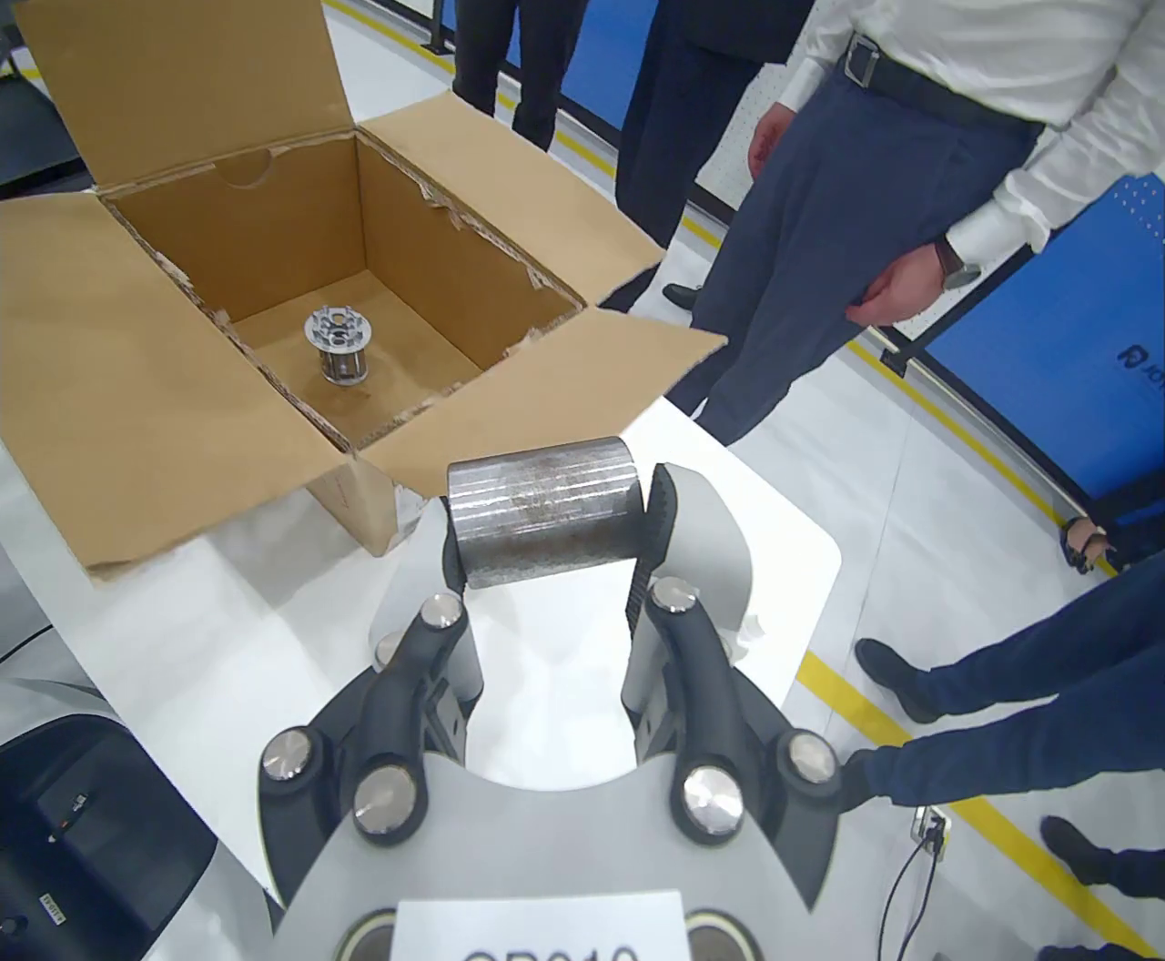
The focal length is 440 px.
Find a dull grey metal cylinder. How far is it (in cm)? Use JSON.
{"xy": [536, 510], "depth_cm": 11.3}
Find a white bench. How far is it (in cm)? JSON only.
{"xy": [227, 626], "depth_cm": 32.0}
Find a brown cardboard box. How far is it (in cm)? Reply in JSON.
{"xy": [119, 363], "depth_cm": 20.7}
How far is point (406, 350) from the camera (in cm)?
47.2
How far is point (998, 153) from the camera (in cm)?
49.7
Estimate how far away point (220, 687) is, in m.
0.30
